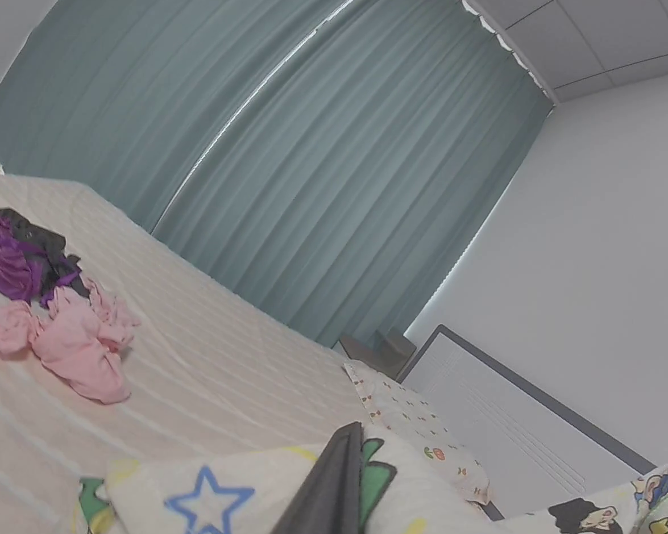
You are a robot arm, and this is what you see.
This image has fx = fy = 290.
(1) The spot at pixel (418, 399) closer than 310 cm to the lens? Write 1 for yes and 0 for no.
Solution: 1
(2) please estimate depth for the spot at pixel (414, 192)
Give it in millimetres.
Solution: I'd estimate 1771 mm.
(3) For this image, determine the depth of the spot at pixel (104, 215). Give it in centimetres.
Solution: The depth is 105.5 cm.
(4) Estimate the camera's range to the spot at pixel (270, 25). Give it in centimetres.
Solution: That's 143.3 cm.
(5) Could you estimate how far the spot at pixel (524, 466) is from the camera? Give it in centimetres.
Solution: Roughly 74.6 cm.
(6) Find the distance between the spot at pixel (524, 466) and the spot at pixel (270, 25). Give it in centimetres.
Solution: roughly 243.3 cm
